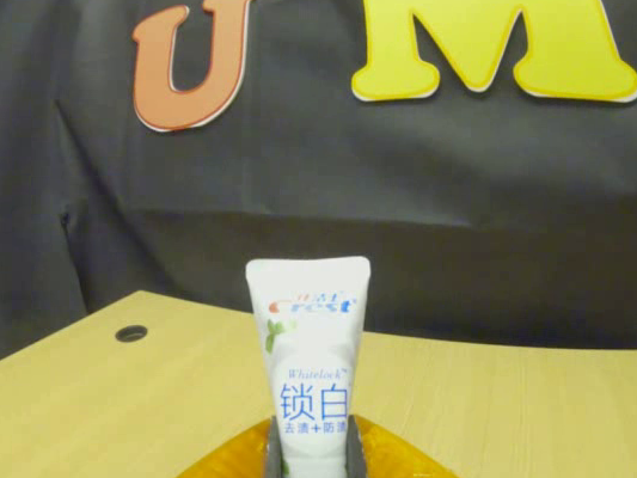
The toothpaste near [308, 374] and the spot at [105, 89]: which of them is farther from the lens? the spot at [105, 89]
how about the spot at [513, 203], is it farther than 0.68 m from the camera no
